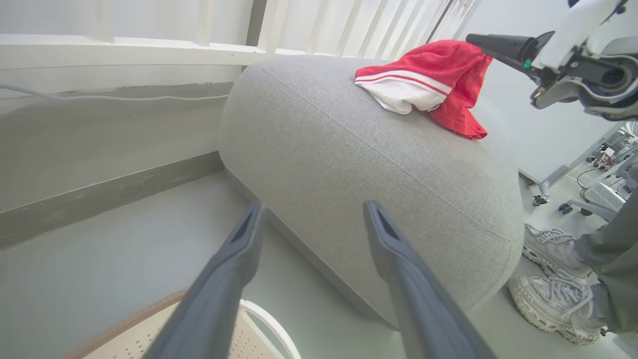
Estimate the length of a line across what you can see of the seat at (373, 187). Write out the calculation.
True size ≈ 53.0 cm
Edges: (234, 85), (503, 283)
Size in the image = √((503 - 234)² + (283 - 85)²) = 334 px
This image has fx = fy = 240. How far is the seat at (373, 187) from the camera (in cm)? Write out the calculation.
Distance from the camera = focal length · true size / size in the image = 240 · 53.0 / 334 = 38.1 cm
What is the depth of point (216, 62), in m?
0.618
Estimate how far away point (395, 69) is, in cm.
40.0
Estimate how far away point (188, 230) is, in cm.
51.2
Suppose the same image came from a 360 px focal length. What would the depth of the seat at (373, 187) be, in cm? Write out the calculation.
Distance from the camera = focal length · true size / size in the image = 360 · 53.0 / 334 = 57.1 cm
